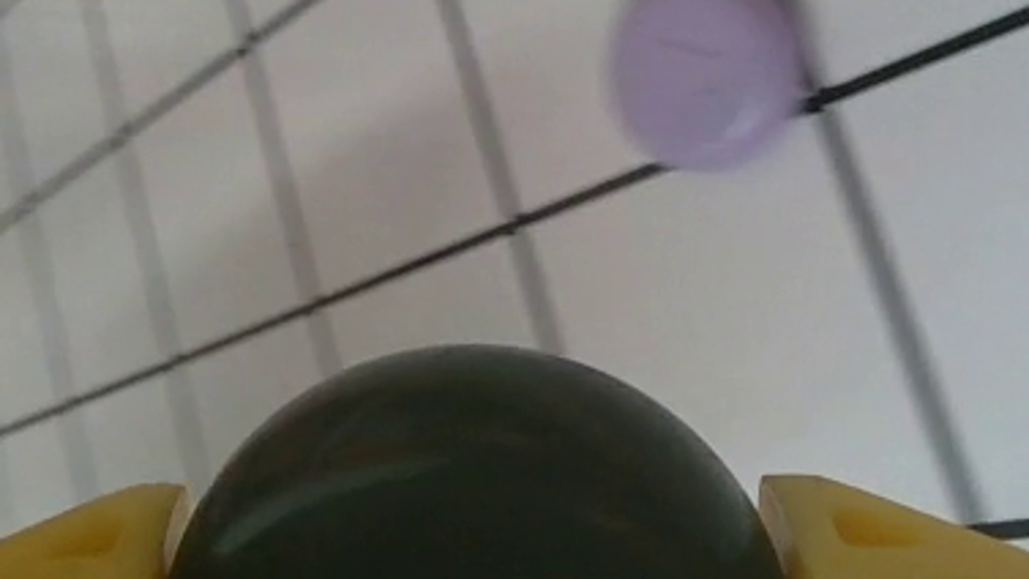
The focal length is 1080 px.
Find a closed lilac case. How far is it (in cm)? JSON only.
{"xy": [705, 69], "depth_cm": 24.9}
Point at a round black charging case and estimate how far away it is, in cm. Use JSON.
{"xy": [476, 574], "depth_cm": 7.3}
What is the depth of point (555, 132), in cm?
30.4
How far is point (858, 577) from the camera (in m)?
0.072
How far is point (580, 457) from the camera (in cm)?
7.5
